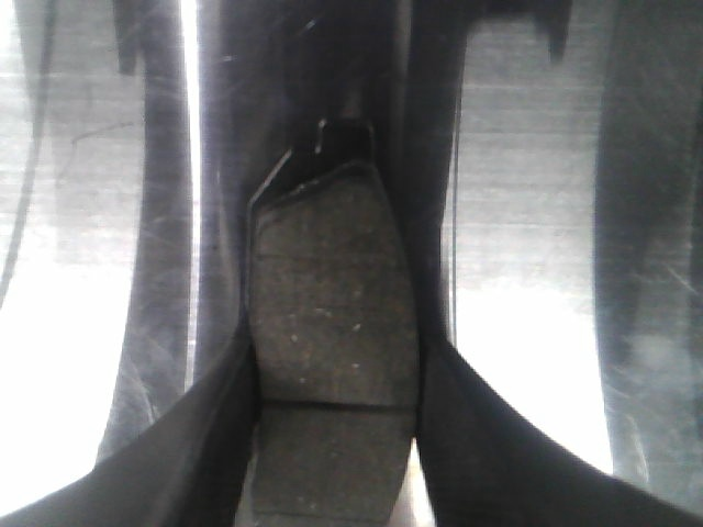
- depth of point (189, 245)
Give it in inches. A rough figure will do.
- 5 inches
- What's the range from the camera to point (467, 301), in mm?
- 124 millimetres
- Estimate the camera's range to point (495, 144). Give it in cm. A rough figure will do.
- 11 centimetres
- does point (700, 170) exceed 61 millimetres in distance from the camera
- yes
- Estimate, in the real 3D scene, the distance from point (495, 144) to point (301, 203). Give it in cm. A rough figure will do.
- 4 centimetres
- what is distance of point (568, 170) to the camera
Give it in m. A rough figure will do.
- 0.11 metres
